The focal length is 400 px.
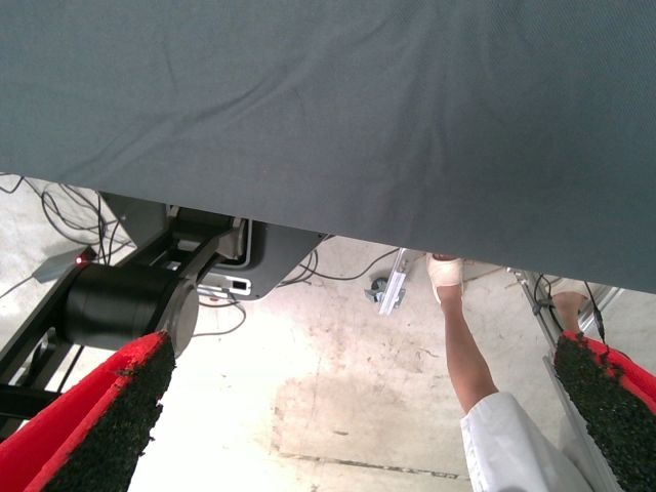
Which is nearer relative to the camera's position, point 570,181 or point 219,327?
point 570,181

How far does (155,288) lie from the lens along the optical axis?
0.557 meters

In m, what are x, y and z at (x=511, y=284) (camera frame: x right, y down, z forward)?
(0.603, 0.102, 1.304)

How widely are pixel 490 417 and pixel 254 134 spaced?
0.843 m

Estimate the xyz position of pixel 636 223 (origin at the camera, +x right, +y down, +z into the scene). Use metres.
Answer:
(0.205, -0.020, 0.261)

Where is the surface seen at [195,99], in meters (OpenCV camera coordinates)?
(-0.079, -0.090, 0.231)

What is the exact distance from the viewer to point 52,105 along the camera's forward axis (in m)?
0.238

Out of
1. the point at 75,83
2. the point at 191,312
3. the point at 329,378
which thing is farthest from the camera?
the point at 329,378

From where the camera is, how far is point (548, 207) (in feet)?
0.845

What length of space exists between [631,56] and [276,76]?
0.189 meters

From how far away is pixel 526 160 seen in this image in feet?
0.788

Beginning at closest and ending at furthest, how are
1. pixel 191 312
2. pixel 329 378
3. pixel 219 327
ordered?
1. pixel 191 312
2. pixel 219 327
3. pixel 329 378

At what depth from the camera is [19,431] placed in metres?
0.062

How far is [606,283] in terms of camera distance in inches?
11.42

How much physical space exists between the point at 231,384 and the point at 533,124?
5.980ft

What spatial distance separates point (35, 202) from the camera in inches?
47.43

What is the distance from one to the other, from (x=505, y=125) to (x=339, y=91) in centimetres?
9.9

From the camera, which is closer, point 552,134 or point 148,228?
point 552,134

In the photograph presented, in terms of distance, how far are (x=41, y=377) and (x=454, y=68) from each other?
564mm

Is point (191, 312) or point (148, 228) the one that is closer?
point (191, 312)

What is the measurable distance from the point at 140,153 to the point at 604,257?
324 millimetres

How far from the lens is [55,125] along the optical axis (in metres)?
0.244

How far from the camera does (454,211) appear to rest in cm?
26.3
